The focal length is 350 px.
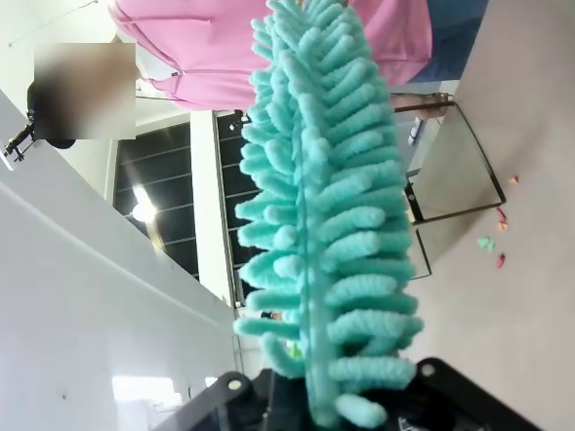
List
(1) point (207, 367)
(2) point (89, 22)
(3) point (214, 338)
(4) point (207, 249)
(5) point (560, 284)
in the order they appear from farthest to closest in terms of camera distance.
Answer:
(4) point (207, 249) → (3) point (214, 338) → (1) point (207, 367) → (2) point (89, 22) → (5) point (560, 284)

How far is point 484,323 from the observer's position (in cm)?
57.2

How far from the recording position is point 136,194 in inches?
217.32

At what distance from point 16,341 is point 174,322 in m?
2.118

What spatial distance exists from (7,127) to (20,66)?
1.594 metres

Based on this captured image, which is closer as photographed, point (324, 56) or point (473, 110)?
point (324, 56)

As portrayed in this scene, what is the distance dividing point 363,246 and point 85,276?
2516mm

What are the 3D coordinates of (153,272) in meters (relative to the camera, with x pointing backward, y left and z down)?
(-3.212, 1.302, 0.549)

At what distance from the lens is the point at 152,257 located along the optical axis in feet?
10.771

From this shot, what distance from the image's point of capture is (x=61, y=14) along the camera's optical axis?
2.654m

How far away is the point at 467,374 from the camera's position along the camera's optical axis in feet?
2.170

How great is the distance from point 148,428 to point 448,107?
9.552ft

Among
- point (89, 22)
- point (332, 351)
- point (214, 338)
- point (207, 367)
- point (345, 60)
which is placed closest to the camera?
point (332, 351)

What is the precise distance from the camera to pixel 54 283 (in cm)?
178.4

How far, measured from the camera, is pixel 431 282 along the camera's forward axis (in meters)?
0.831

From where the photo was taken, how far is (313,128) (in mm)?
116

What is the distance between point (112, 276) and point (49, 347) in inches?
37.33

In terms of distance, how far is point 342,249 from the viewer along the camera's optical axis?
0.100 m

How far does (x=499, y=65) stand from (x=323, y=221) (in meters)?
0.461

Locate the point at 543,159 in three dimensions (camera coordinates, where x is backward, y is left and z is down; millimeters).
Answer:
(-357, -323, -74)

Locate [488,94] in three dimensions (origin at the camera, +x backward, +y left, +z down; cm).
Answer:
(-44.3, -30.0, -18.4)

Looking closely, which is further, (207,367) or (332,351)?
(207,367)

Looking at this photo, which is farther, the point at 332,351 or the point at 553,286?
the point at 553,286
